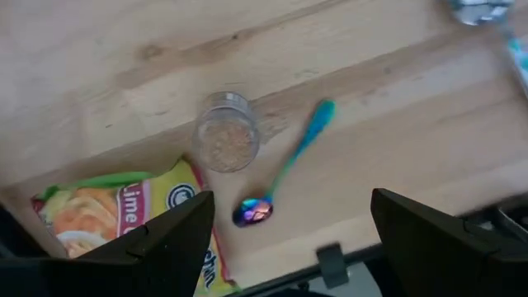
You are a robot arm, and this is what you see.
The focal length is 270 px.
<question>Seen from the camera, which direction should I sweep my arm to get from the small spoon at (310, 134) over to the yellow noodle packet at (124, 219): left or right?</question>
<answer>left</answer>
<question>Suppose the camera faces due south. Is the small spoon at (310, 134) on the west or east side of the yellow noodle packet at (124, 219)?</question>
<answer>west</answer>
